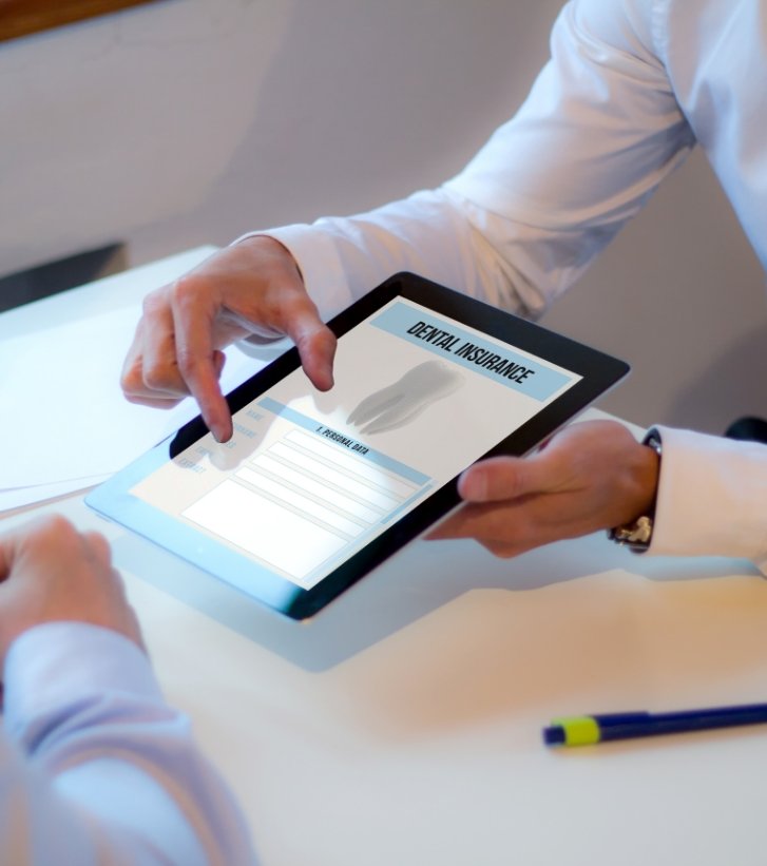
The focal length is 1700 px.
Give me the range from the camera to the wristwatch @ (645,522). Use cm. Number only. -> 100.7
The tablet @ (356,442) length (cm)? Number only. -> 26.5
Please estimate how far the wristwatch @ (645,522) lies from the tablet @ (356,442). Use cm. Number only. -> 18.0
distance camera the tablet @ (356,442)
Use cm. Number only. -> 97.9
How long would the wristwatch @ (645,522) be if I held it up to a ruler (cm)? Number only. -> 7.3
